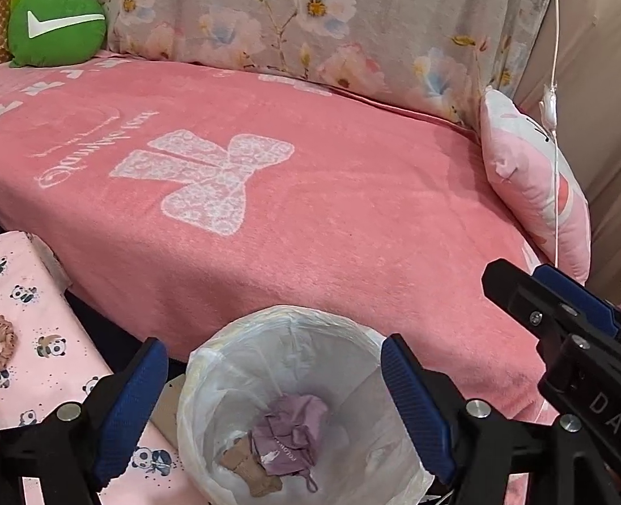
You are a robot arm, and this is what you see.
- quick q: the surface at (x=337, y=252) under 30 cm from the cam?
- No.
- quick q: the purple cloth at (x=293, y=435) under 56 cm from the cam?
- Yes.
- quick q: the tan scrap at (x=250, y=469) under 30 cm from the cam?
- No.
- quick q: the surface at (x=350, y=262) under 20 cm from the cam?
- No.
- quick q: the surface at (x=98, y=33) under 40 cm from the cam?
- No.
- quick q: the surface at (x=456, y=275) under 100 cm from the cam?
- Yes.
